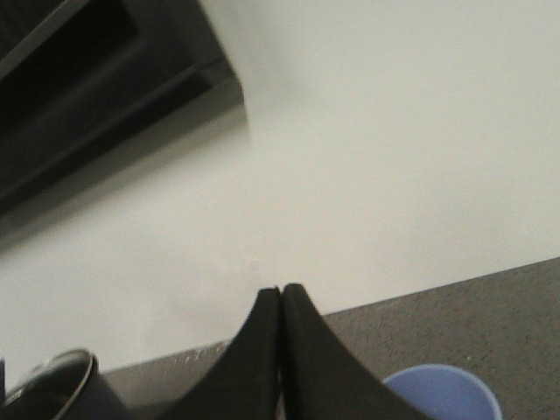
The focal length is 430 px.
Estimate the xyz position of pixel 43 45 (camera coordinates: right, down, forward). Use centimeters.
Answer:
(-24.7, -16.0, 44.4)

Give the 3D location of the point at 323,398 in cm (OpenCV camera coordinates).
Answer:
(0.6, 3.0, 6.5)

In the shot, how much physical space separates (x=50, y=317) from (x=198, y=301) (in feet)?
1.044

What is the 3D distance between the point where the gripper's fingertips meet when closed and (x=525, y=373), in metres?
0.303

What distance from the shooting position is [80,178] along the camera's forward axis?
1.978ft

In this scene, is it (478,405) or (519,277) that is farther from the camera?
(519,277)

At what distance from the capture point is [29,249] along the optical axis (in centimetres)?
70.3

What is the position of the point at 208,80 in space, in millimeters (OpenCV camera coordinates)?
(-68, -110, 394)

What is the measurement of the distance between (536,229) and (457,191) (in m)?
0.083

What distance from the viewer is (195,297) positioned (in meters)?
0.622

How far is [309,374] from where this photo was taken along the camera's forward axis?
72mm

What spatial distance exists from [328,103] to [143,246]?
34.7cm

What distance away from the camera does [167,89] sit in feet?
1.338

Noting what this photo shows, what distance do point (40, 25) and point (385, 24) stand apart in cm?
33.5

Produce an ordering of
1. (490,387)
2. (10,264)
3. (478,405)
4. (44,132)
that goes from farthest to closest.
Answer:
1. (10,264)
2. (44,132)
3. (490,387)
4. (478,405)

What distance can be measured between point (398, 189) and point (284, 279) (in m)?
0.192

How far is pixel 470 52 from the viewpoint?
0.366 m

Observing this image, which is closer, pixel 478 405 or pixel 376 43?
pixel 478 405

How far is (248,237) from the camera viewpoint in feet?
1.789

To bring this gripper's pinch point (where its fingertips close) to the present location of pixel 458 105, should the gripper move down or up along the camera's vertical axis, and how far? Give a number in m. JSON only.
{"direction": "up", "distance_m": 0.118}

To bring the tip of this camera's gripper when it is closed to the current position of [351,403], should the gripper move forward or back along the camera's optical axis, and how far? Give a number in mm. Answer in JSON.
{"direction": "back", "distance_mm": 54}

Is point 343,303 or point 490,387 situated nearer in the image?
point 490,387

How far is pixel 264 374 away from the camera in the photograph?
7.2cm

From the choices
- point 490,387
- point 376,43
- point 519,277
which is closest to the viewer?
point 490,387

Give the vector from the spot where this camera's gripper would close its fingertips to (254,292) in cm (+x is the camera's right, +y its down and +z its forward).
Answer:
(-4.0, 9.2, 46.1)

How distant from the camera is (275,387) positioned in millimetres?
70

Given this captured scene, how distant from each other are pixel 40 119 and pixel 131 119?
0.585 feet
